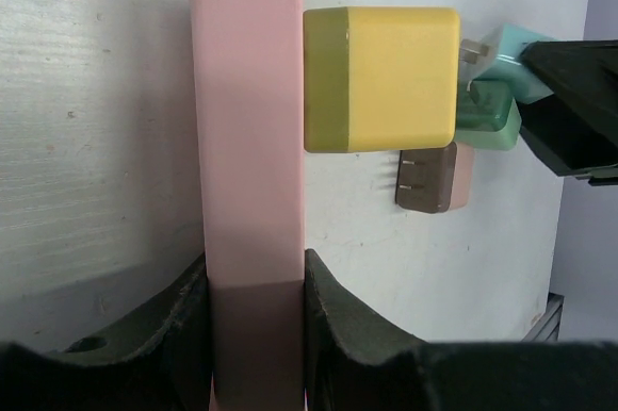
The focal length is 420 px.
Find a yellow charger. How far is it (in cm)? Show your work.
Position in the image: (381, 64)
Edge pixels: (381, 7), (381, 149)
Size in pixels = 149 - 7 = 142 px
Actual size ≈ 3.9 cm
Depth = focal length × actual size / size in pixels = 420 × 3.9 / 142 = 11.5 cm
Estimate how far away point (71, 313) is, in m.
0.12
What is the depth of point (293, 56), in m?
0.10
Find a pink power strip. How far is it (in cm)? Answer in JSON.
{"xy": [247, 5], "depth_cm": 9.7}
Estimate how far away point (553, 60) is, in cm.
21.3
